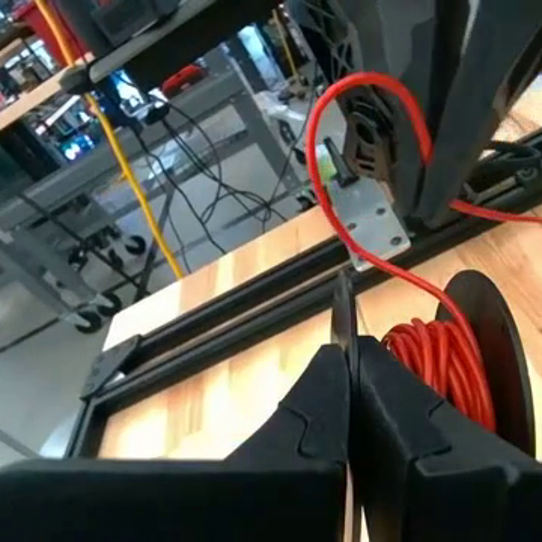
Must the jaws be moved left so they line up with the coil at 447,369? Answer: no
